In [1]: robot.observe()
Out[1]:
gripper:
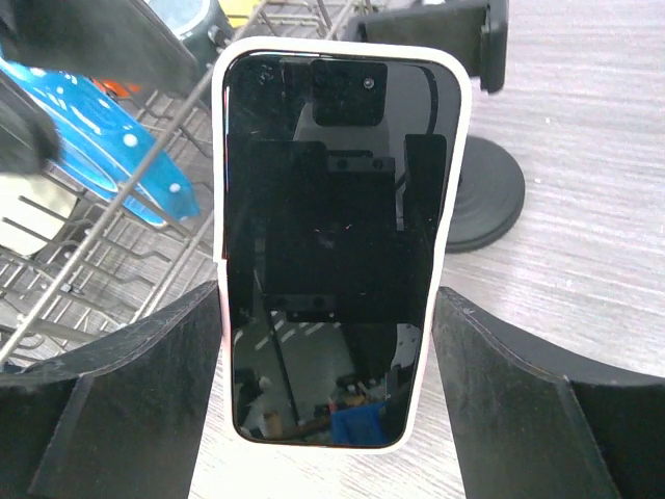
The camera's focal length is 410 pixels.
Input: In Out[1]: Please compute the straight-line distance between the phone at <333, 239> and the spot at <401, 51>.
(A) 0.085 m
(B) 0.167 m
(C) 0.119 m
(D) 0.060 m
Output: (D)
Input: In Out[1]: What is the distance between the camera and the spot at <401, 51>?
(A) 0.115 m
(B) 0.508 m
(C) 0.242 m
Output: (A)
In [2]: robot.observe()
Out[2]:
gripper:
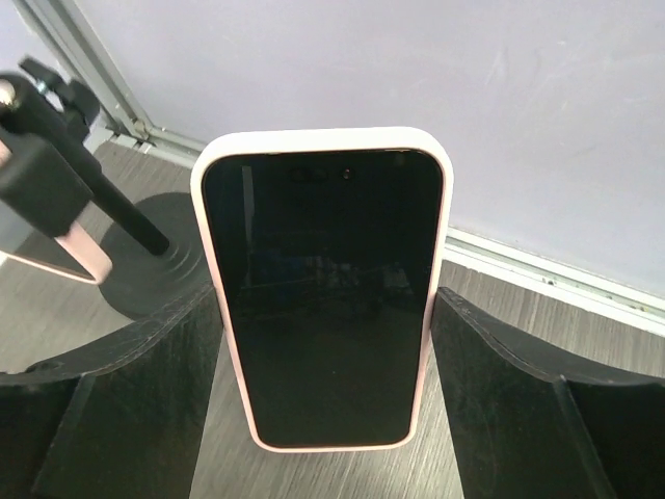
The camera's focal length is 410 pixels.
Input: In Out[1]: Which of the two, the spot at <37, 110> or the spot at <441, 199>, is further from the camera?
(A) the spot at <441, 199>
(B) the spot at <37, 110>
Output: (A)
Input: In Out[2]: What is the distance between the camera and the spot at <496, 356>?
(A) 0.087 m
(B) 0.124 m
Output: (A)
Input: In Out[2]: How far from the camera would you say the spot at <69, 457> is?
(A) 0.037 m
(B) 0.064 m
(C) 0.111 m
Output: (B)
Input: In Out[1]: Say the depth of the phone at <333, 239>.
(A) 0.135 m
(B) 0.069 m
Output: (A)
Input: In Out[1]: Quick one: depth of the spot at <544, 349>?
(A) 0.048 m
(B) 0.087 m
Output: (B)
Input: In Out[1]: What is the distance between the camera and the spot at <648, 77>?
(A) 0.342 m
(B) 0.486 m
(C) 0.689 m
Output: (A)
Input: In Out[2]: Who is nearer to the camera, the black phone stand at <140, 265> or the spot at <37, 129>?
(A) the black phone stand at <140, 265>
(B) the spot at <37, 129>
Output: (B)
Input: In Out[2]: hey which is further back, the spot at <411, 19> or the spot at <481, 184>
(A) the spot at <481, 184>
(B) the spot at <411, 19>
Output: (A)
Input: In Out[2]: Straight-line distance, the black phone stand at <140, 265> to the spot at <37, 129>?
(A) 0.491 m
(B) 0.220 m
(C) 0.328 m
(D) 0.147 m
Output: (D)
